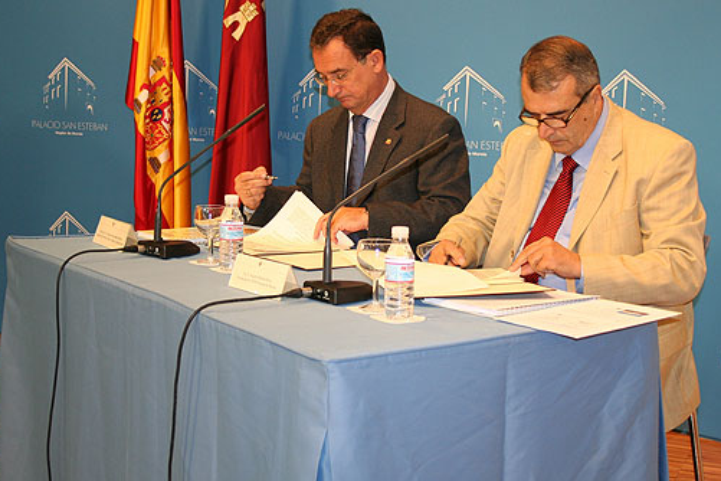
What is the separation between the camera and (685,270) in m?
2.11

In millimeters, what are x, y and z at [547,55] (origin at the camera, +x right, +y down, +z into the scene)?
(464, -458, 2213)

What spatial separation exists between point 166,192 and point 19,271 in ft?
6.33

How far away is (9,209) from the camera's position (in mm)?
5071

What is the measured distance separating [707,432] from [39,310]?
2.52 metres

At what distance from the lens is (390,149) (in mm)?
3070

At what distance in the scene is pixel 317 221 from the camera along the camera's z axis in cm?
256

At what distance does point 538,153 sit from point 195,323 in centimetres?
123

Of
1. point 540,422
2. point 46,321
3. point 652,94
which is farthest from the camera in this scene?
point 652,94

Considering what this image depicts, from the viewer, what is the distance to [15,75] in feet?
16.3

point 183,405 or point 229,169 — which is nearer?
point 183,405

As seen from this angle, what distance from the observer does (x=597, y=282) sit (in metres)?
2.03

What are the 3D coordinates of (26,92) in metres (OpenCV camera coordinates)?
(-1.86, -0.82, 4.96)

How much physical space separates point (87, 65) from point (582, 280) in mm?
3590

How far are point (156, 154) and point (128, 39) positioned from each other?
2.58 ft

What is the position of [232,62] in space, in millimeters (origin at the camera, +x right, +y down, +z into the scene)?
(-619, -858, 4310)

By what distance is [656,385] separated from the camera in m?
1.81

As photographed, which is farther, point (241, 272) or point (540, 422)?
point (241, 272)

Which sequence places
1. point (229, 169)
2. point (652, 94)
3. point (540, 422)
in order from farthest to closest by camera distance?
point (229, 169) > point (652, 94) > point (540, 422)

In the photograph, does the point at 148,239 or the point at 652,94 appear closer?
the point at 148,239

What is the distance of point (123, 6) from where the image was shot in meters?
4.72

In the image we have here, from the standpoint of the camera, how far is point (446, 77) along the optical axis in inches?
157

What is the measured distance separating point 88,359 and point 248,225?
1.15 metres
